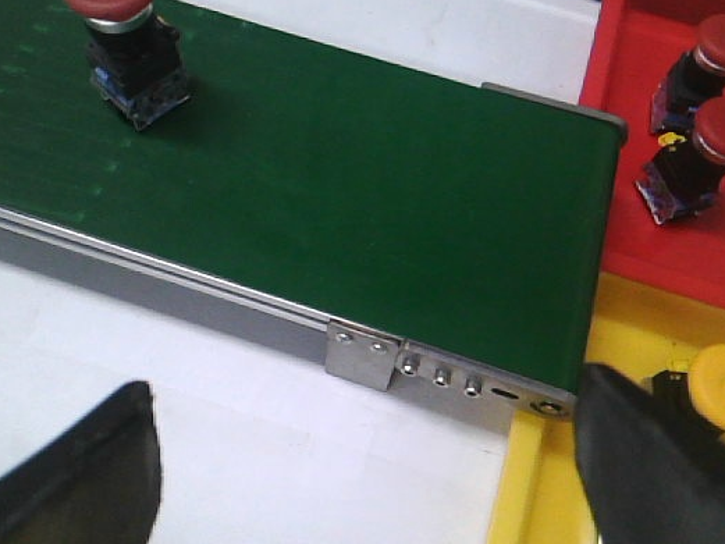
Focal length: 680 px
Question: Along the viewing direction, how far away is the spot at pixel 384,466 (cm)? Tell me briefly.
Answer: Seen from the camera, the spot at pixel 384,466 lies at a depth of 34.2 cm.

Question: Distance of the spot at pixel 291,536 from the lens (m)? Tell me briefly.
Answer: The spot at pixel 291,536 is at a depth of 0.326 m.

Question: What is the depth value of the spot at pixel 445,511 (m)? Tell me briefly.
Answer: The depth of the spot at pixel 445,511 is 0.334 m.

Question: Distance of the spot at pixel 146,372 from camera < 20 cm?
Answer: No

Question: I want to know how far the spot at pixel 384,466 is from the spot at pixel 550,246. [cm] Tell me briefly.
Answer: Going straight from the spot at pixel 384,466 to the spot at pixel 550,246 covers 13.3 cm.

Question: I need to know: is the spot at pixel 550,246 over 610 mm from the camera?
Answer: No

